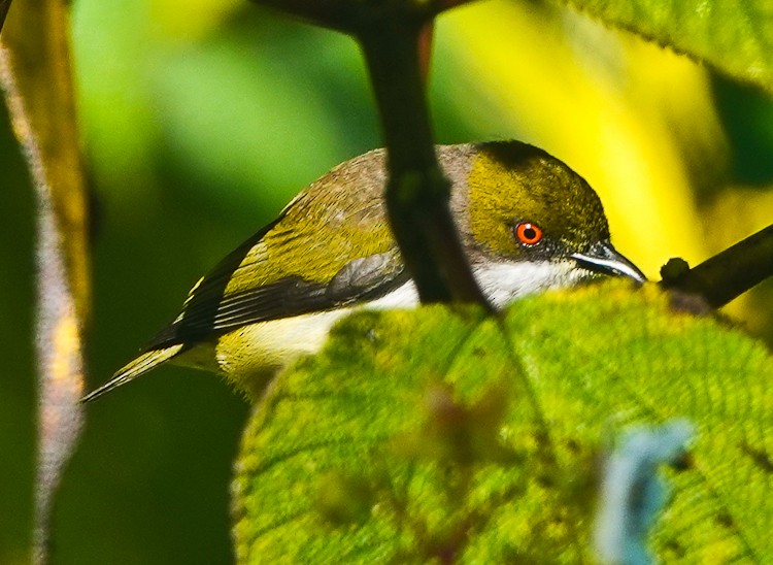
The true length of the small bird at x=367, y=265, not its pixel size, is 9 cm.
